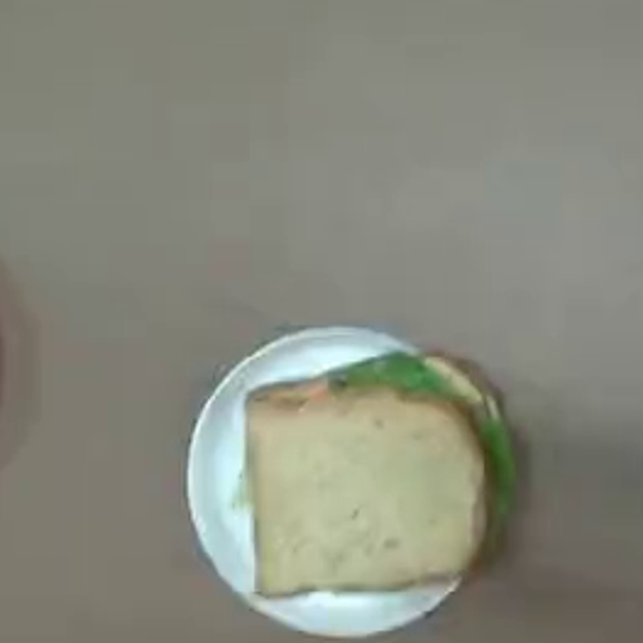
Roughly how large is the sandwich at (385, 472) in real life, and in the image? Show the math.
Physical span: about 14.8 cm
Edge pixels: (248, 486), (513, 461)
Span in the image = sqrt((513 - 248)^2 + (486 - 461)^2) = 266 px
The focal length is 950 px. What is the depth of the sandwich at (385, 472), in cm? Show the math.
Depth = focal length * physical span / span in the image = 950 * 14.8 / 266 = 52.9 cm
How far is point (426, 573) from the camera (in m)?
0.494
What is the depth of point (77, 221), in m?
0.584
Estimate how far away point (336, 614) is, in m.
0.586
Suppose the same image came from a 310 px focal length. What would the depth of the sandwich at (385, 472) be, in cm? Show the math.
Depth = focal length * physical span / span in the image = 310 * 14.8 / 266 = 17.2 cm
